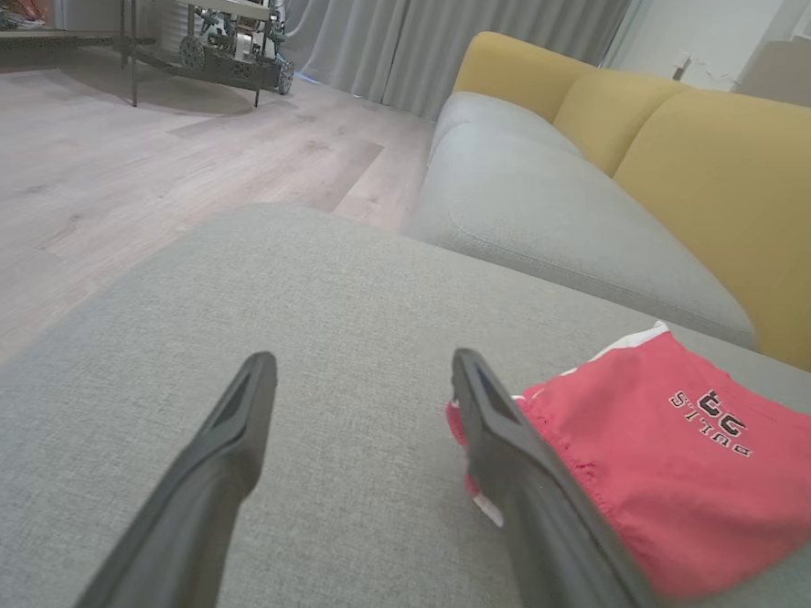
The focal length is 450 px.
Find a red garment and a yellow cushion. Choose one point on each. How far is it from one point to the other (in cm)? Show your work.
Red garment: pixel (696, 460), depth ≈ 23.6 cm
Yellow cushion: pixel (614, 99), depth ≈ 176.0 cm
Difference in the image plane ≈ 129.1 cm
Depth difference = 176.0 − 23.6 = 152.4 cm
Straight-line distance = √(difference in the image plane² + depth difference²) = √(129.1² + 152.4²) = 199.7 cm
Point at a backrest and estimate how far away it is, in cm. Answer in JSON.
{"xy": [794, 190], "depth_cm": 76.1}
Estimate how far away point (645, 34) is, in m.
2.48
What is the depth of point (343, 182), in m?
1.75
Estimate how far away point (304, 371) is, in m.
0.28
